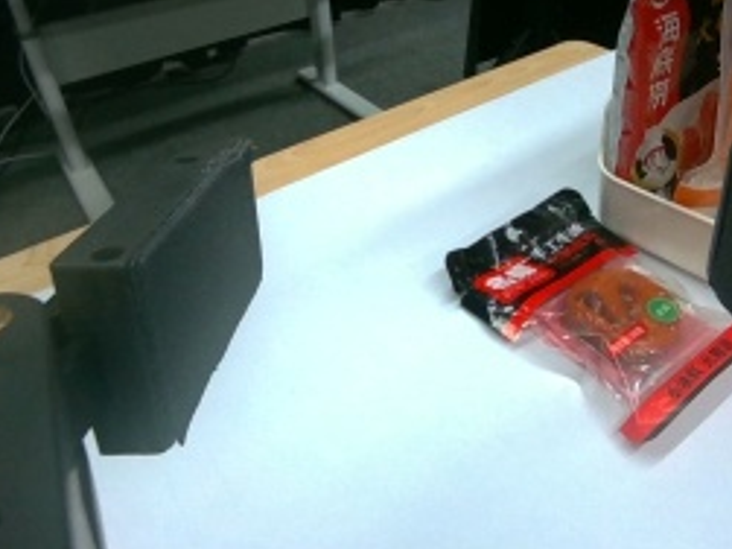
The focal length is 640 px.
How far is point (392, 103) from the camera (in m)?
1.978
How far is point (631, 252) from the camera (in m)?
0.396
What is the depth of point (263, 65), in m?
2.226
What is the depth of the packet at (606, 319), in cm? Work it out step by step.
True size: about 15.0 cm
Endpoints: (497, 231), (696, 393)
Apparent size = sqrt((696 - 497)^2 + (393 - 231)^2) = 257 px
Distance = focal length * true size / apparent size = 640 * 15.0 / 257 = 37.4 cm
